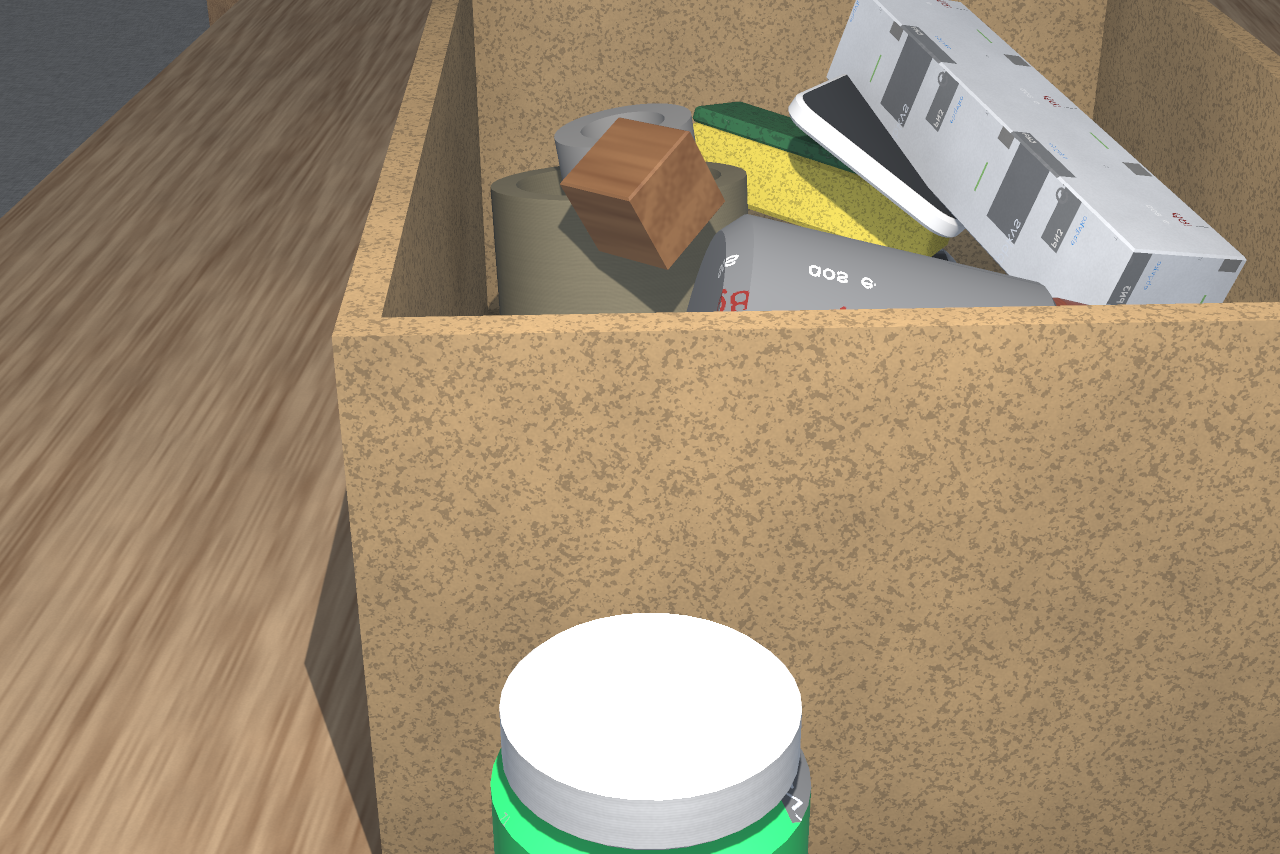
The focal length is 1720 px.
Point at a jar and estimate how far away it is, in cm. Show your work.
Location: (650, 744)
Edge pixels: (501, 733), (800, 733)
Size in the image = 800 - 501 = 299 px
Real size ≈ 5.4 cm
Distance from the camera = focal length · real size / size in the image = 1720 · 5.4 / 299 = 31.1 cm
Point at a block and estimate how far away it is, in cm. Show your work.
Location: (643, 192)
Edge pixels: (594, 146), (695, 236)
Size in the image = √((695 - 594)² + (236 - 146)²) = 135 px
Real size ≈ 4.4 cm
Distance from the camera = focal length · real size / size in the image = 1720 · 4.4 / 135 = 56.1 cm
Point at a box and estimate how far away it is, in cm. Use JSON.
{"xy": [1027, 162], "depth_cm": 56.6}
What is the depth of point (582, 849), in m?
0.307
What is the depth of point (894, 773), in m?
0.460
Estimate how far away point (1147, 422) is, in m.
0.412
